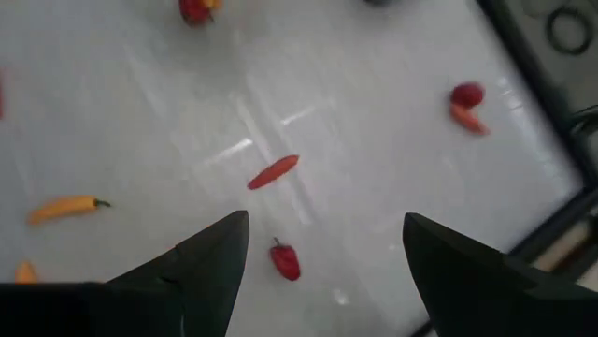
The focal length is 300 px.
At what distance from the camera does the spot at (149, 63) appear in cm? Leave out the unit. 30.2
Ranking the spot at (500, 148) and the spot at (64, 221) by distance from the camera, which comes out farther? spot at (500, 148)
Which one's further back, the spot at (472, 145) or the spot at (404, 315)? spot at (472, 145)
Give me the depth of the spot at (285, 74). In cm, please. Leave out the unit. 33.4
